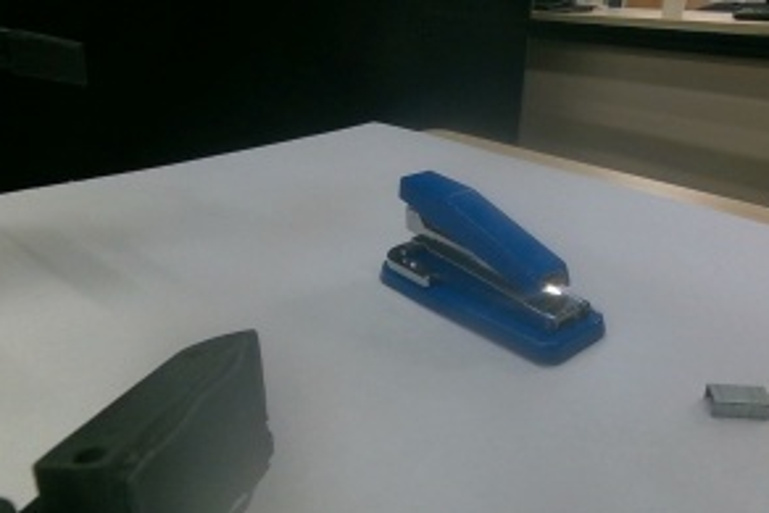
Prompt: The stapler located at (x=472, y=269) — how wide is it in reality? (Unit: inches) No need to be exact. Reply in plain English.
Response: The stapler located at (x=472, y=269) has a width of 2 in.

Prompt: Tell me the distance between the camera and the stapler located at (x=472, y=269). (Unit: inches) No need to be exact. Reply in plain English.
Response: The stapler located at (x=472, y=269) sits 12 in from the camera.

